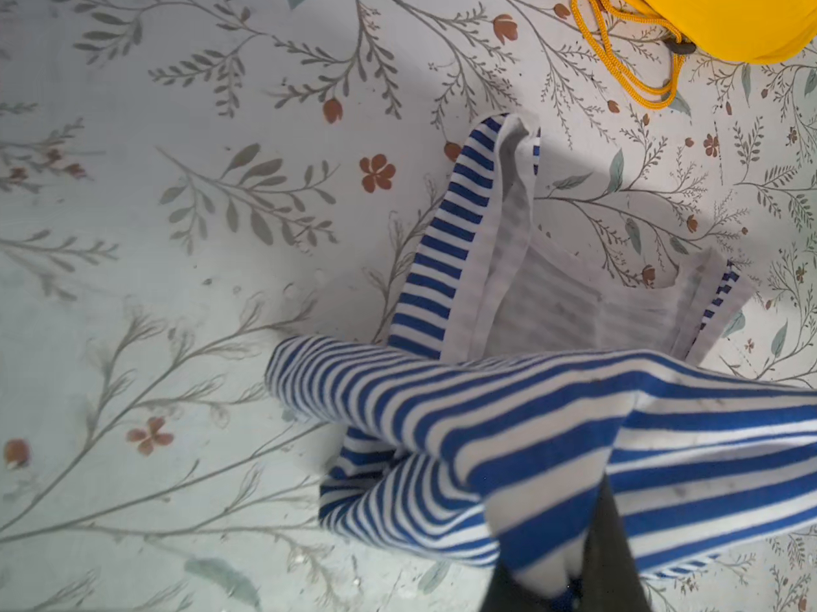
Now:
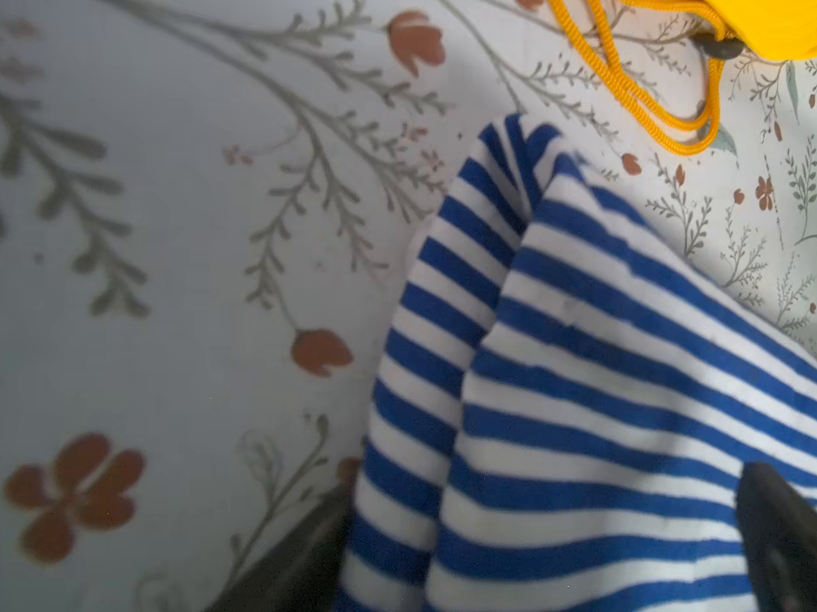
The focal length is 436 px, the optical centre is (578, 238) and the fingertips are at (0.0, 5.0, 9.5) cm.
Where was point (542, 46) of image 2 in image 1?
[567, 36]
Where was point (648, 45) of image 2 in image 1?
[632, 42]
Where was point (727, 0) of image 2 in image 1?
[682, 19]
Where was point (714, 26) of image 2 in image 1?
[675, 34]
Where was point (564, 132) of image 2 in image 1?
[574, 83]
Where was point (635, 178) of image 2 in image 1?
[615, 115]
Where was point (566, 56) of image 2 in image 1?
[580, 43]
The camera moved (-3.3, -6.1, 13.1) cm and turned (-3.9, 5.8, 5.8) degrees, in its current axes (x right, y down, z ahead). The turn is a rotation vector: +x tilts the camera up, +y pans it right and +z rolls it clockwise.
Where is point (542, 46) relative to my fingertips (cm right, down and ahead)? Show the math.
Match in image 1: (567, 36)
Lens distortion: small, but non-square pixels can throw off triangulation
Depth ≈ 12.7 cm
Right of the camera ≈ -1.0 cm
Down from the camera ≈ -5.2 cm
Offset = (right, down, depth) - fingertips = (-1.0, -5.2, 12.7) - (0.0, 5.0, 9.5) = (-1.0, -10.2, 3.2) cm
Between the fingers? no
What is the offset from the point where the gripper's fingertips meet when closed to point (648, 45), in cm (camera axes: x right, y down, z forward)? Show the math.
Match in image 1: (632, 42)
Lens distortion: small
Without the rotation = (632, 42) rotated by (3.9, -5.8, -5.8) degrees = (567, 4)
Shift in x = 567 - 648 = -81 px
Pixels from centre = 567 - 578 = -11 px
Depth = (focal length × move right - pixels from centre × move ahead) / shift = (436 × (-3.3) - (-11) × 13.1) / (-81) = (-1438.8 - (-144.1)) / (-81) = -1294.7 / (-81) = 16.0 cm
Right of the camera ≈ 2.6 cm
Down from the camera ≈ -6.7 cm
Offset = (right, down, depth) - fingertips = (2.6, -6.7, 16.0) - (0.0, 5.0, 9.5) = (2.6, -11.7, 6.5) cm
Between the fingers? no
